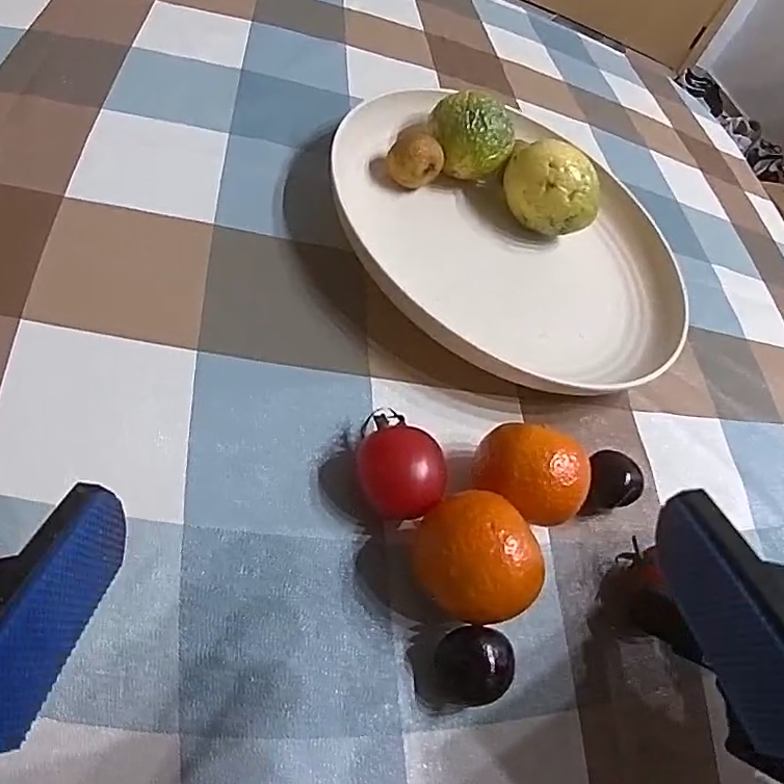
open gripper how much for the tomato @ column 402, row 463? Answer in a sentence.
The tomato @ column 402, row 463 measures 3.2 cm across.
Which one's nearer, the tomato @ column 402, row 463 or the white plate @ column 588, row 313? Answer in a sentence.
Comparing the tomato @ column 402, row 463 and the white plate @ column 588, row 313, the smaller distance from the camera belongs to the tomato.
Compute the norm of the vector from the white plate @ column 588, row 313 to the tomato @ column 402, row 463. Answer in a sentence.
The tomato @ column 402, row 463 lies at a distance from the white plate @ column 588, row 313 of about 17.1 cm.
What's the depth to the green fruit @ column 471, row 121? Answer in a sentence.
The camera sees the green fruit @ column 471, row 121 at a depth of 34.8 cm.
